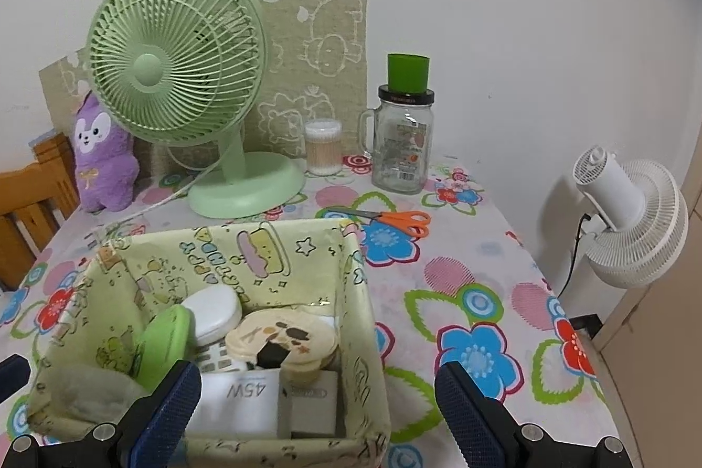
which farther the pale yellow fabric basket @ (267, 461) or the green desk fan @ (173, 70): The green desk fan
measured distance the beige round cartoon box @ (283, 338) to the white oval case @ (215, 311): 52 millimetres
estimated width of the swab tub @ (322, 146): 53 millimetres
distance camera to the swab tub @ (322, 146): 443 millimetres
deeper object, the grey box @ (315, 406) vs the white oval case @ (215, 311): The white oval case
